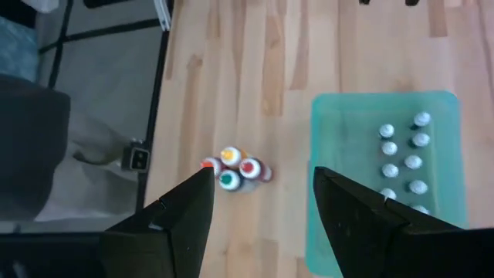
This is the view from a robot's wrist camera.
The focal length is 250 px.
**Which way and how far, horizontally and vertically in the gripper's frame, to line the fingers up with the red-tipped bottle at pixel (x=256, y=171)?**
0.5 centimetres right and 11.4 centimetres down

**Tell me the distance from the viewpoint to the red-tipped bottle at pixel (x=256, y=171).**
About 35.6 centimetres

